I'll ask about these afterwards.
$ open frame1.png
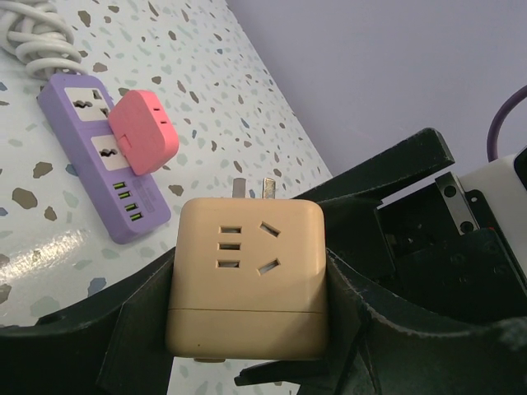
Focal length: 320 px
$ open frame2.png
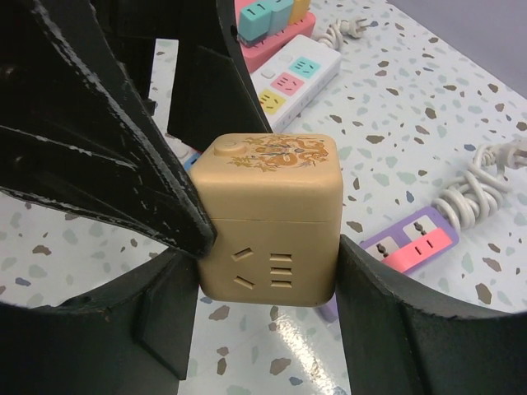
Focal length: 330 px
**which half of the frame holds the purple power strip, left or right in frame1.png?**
left

